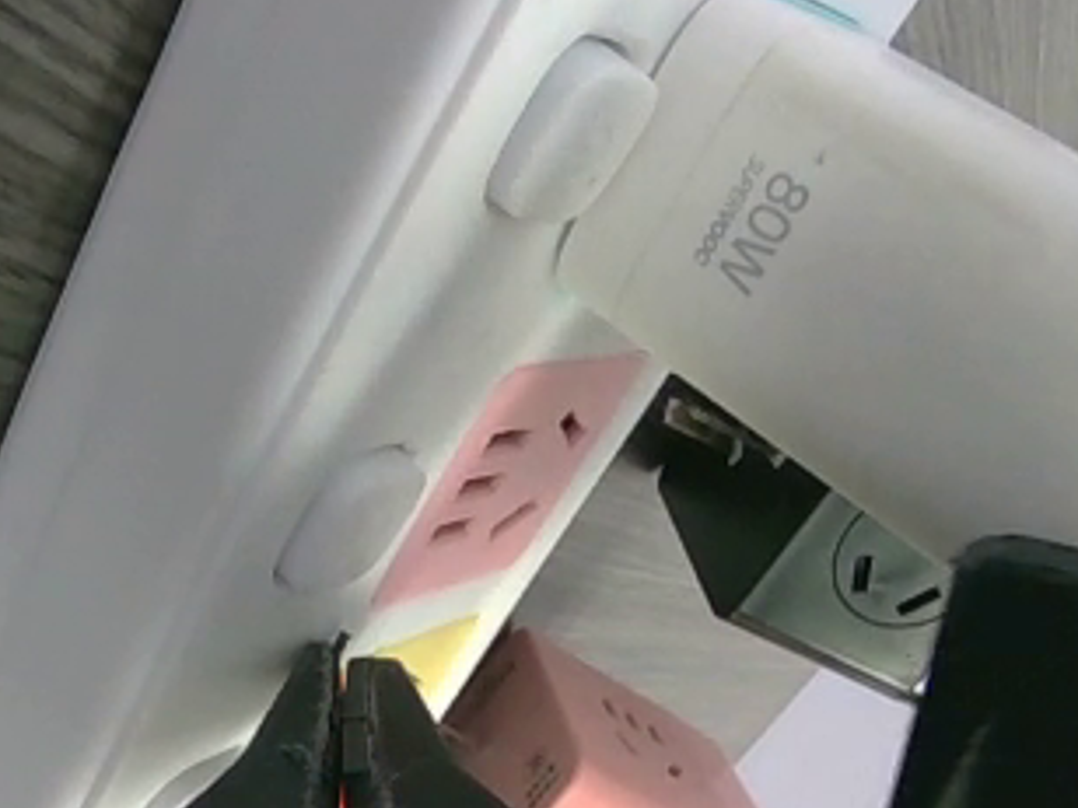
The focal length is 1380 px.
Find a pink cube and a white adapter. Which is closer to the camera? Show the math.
Pink cube: at (603, 767), depth ≈ 25.9 cm
White adapter: at (960, 320), depth ≈ 10.9 cm
Depths: 10.9 < 25.9
Closer to the camera: white adapter
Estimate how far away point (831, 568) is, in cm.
25.2
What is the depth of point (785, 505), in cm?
25.4
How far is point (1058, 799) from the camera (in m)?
0.10
